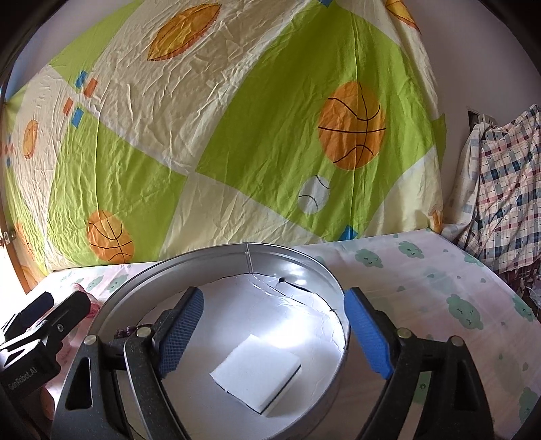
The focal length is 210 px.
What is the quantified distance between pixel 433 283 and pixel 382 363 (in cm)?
25.1

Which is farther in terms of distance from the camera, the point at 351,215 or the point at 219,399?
the point at 351,215

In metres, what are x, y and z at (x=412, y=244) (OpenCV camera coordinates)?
(0.268, 0.022, 0.336)

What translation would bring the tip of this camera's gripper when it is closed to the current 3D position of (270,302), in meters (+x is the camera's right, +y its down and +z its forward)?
(-0.005, 0.051, 0.125)

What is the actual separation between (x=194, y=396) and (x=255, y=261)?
20.0cm

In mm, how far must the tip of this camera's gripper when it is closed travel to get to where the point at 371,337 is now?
68

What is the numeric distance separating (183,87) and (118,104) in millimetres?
141

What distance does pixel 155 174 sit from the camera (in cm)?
32.0

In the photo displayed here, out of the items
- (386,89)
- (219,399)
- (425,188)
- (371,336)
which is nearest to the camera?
(371,336)

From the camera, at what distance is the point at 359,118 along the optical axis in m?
0.304

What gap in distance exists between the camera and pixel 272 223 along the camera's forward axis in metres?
0.391

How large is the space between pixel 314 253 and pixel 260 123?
0.247 metres

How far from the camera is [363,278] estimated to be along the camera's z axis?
280 millimetres

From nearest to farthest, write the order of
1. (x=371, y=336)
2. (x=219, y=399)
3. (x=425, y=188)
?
1. (x=371, y=336)
2. (x=219, y=399)
3. (x=425, y=188)

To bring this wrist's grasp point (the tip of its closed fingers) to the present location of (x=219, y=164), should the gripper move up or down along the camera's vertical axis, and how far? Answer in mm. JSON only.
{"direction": "up", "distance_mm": 155}

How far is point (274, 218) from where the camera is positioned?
387mm

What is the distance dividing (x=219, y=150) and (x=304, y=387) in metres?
0.346

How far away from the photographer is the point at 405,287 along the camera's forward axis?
0.782ft

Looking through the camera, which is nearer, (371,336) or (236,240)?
(371,336)

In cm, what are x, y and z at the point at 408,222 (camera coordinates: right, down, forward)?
(29.1, -2.3, 37.6)

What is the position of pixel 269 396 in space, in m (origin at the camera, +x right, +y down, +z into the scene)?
(-0.003, 0.117, 0.115)

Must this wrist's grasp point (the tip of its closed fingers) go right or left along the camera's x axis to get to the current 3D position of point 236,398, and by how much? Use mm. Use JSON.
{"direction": "left", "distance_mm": 32}

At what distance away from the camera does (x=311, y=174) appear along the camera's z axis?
0.351m

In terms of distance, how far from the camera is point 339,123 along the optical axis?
1.018ft

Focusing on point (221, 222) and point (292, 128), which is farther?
point (221, 222)

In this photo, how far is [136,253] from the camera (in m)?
0.401

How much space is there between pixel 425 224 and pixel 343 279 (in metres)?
0.265
